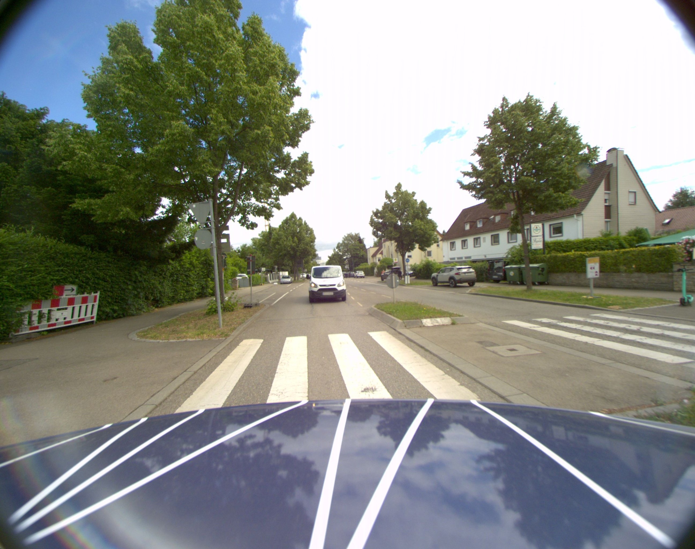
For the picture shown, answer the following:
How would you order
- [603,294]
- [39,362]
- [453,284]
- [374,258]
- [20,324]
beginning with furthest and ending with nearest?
[374,258]
[453,284]
[603,294]
[20,324]
[39,362]

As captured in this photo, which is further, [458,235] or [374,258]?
[374,258]

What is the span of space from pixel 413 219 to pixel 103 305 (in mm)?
24455

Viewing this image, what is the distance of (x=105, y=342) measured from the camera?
247 inches

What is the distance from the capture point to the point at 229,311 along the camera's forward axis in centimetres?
931

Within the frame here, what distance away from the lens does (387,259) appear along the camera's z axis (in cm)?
5291

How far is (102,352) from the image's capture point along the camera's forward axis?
217 inches

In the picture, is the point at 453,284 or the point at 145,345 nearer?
the point at 145,345

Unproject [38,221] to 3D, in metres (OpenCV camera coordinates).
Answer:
(-9.61, -1.73, 7.56)

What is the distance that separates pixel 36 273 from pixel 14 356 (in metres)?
2.20

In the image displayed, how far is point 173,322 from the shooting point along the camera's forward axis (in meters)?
8.47

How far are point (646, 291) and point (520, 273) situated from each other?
6152 mm

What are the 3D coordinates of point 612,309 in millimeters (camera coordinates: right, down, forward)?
(9088, 1113, 8406)

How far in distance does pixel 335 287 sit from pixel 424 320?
6187 millimetres

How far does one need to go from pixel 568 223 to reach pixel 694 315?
22251 mm

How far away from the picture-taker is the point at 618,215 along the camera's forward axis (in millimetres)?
23743

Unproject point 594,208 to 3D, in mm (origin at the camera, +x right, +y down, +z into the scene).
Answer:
(23638, -6647, 23512)

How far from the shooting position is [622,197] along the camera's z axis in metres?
23.9

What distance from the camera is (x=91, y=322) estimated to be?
7.99 meters

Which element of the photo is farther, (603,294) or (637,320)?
(603,294)

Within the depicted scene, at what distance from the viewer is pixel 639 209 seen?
80.6ft

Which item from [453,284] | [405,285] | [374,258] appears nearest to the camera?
[453,284]

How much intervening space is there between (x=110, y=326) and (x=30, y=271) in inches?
115
